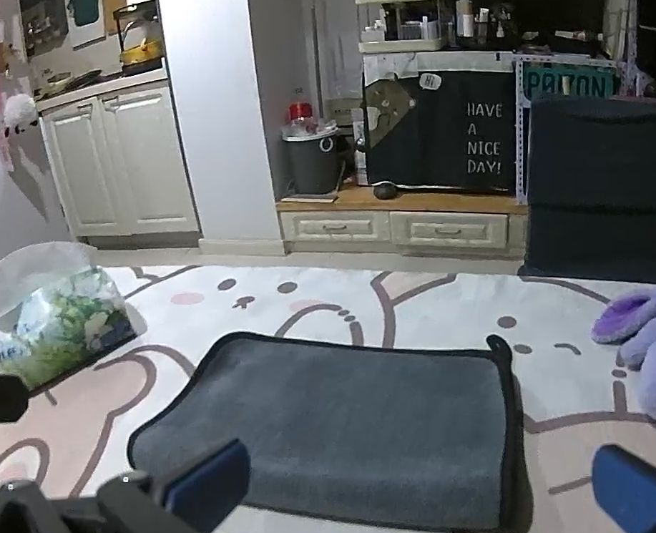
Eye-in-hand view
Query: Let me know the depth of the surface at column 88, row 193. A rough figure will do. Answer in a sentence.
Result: Along the camera's viewing axis, the surface at column 88, row 193 is 268 cm out.
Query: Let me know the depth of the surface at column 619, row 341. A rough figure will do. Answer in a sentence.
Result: Along the camera's viewing axis, the surface at column 619, row 341 is 46 cm out.
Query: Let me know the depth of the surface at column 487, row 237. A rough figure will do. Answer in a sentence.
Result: Along the camera's viewing axis, the surface at column 487, row 237 is 208 cm out.
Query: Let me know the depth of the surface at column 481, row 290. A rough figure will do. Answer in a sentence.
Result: Along the camera's viewing axis, the surface at column 481, row 290 is 57 cm out.
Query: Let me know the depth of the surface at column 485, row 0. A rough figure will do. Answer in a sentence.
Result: Along the camera's viewing axis, the surface at column 485, row 0 is 183 cm out.
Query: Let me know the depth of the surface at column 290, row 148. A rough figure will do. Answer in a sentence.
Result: Along the camera's viewing axis, the surface at column 290, row 148 is 227 cm out.
